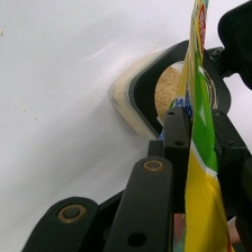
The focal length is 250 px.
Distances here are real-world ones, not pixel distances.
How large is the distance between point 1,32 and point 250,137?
0.30m

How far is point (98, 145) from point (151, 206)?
20.1 centimetres

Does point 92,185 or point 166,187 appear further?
point 92,185

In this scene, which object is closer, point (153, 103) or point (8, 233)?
point (153, 103)

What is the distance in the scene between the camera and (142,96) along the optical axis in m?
0.18

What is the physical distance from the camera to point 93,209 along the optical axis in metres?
0.06

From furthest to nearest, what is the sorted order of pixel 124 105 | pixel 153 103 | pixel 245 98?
pixel 245 98, pixel 124 105, pixel 153 103

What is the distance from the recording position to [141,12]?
253 millimetres

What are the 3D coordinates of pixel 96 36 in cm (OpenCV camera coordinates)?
(-2.8, -8.7, 24.4)

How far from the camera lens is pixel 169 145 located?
3.33 inches

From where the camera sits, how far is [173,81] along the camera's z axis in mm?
188

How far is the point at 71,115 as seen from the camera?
0.25 meters

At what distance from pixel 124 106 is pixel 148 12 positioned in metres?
0.11

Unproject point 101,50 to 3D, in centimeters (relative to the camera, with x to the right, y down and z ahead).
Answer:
(-2.3, -7.5, 24.7)

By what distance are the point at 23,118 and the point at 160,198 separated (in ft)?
0.66

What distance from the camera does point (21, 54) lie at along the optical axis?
0.23 metres

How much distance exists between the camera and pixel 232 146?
80mm
